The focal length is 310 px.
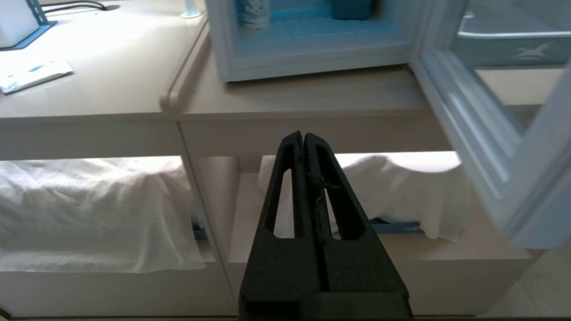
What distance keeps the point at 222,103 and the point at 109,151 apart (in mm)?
233

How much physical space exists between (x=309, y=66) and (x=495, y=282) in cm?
86.4

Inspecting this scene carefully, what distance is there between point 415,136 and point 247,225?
1.852 ft

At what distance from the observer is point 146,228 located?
32.97 inches

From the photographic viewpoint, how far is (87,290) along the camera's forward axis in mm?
954

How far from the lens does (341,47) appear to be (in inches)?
21.87

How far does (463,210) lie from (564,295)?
738 mm

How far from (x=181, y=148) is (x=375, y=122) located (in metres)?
0.346

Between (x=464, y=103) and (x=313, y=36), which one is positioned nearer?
(x=464, y=103)

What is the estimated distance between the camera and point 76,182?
0.839 metres

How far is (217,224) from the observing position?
748 mm

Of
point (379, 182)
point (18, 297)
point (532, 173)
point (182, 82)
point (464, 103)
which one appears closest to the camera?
point (532, 173)

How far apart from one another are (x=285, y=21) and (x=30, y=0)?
2.253 ft

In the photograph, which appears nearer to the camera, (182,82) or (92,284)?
(182,82)

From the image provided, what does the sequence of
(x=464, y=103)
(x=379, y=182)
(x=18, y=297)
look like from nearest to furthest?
(x=464, y=103)
(x=379, y=182)
(x=18, y=297)

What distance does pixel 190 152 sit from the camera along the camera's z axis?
57.8cm

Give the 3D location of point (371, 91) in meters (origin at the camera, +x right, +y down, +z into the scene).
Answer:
(0.145, -0.118, 0.542)

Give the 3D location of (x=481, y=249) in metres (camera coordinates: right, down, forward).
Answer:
(0.532, 0.243, 0.872)

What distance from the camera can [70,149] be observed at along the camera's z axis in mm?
563

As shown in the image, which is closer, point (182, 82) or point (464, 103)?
point (464, 103)

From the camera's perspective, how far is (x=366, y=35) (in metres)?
0.588

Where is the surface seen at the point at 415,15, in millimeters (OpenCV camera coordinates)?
(218, -244, 535)

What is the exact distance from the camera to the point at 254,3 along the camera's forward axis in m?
0.586
